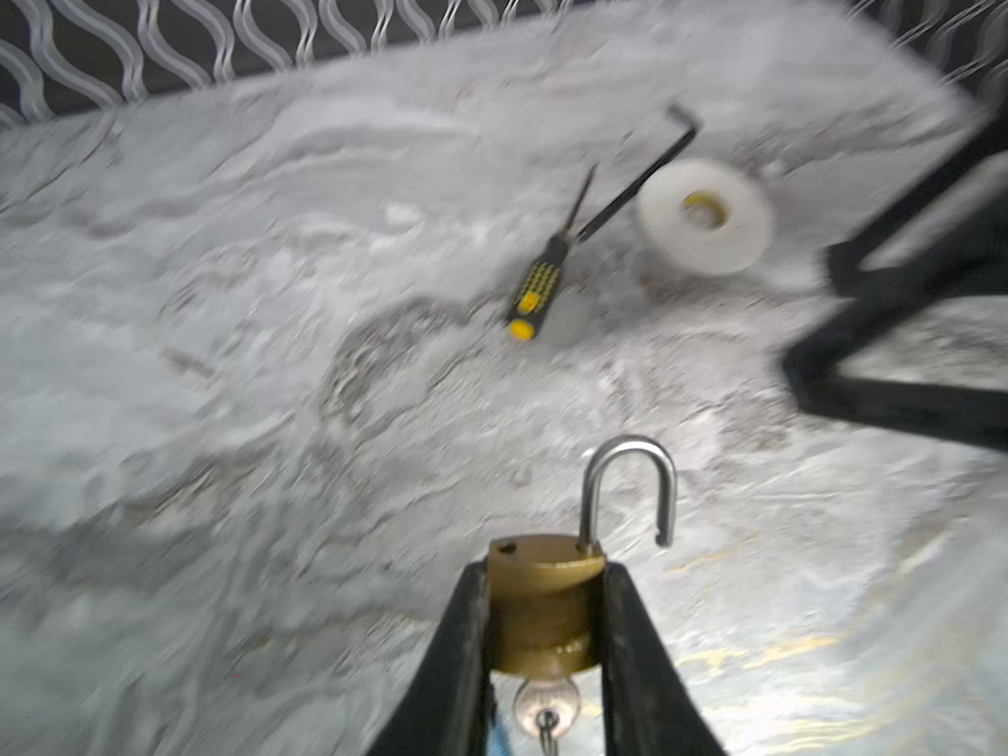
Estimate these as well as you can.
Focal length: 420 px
### If the gripper always grabs whichever remaining object is closest to the camera, would it grab the tape roll earlier than the brass padlock?
no

### Which side edge of the image is the tape roll close to, left or right?
right

### Working left-to-right across the frame, which of the brass padlock and the tape roll gets handled last, the brass padlock or the tape roll?
the tape roll

### If the image is revealed gradually from the bottom up, which of the tape roll or the brass padlock appears last?
the tape roll

